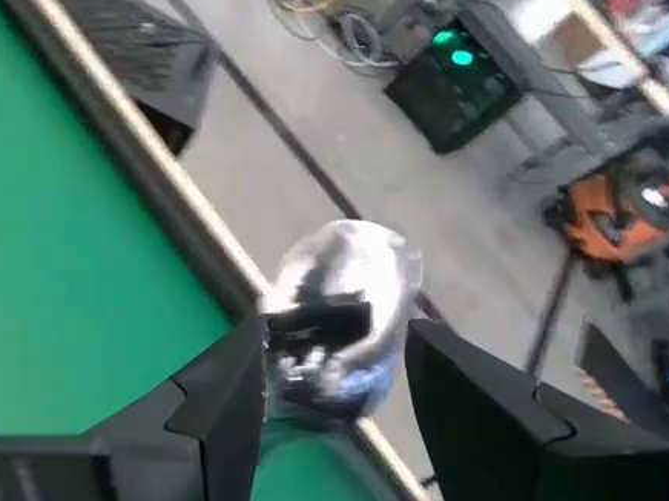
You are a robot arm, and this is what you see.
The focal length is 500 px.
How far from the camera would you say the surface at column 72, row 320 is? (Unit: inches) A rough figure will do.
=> 10
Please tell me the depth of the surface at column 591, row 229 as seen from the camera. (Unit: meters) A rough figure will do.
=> 2.83
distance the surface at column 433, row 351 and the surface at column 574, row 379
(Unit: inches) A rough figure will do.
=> 98
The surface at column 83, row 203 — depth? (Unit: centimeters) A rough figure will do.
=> 30
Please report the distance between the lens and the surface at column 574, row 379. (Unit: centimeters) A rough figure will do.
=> 229
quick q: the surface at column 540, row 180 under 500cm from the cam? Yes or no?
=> Yes.
